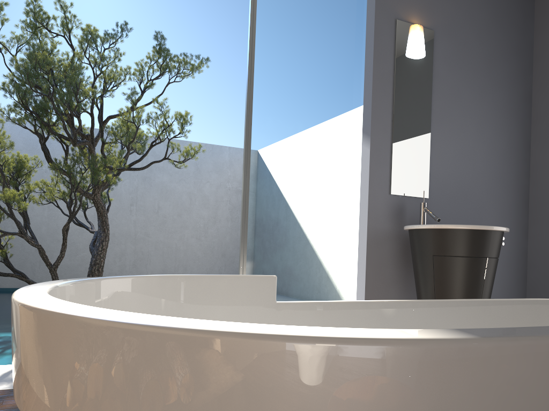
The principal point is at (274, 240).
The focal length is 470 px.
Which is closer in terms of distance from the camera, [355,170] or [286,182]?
[286,182]

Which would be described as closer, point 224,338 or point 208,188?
point 224,338

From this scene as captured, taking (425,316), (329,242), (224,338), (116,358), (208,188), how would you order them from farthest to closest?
1. (208,188)
2. (329,242)
3. (425,316)
4. (116,358)
5. (224,338)

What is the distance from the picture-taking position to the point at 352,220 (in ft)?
11.2

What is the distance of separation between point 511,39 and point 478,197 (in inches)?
54.8

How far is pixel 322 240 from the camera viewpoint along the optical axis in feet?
10.8

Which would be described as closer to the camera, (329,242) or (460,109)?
(329,242)

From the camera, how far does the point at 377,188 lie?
335cm

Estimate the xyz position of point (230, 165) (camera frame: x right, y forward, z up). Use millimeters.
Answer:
(-850, 9230, 1458)

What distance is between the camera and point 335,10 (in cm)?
334

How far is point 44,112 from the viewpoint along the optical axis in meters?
4.50

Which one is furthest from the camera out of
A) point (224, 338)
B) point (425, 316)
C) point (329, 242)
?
point (329, 242)

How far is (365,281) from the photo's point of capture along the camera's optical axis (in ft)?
10.9

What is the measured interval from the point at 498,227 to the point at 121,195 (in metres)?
6.87

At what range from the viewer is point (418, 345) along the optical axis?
0.41 meters

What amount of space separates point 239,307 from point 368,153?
238 cm

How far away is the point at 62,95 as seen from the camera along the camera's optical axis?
4148 mm

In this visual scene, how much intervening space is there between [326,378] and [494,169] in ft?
12.9

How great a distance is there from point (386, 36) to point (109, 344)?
11.4 feet

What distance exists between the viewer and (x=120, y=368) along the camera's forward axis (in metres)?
0.44

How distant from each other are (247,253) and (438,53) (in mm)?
2145

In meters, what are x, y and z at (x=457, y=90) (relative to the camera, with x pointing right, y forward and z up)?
(1.42, 3.69, 1.17)

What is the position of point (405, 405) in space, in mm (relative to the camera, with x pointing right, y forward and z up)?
(113, 408, -143)
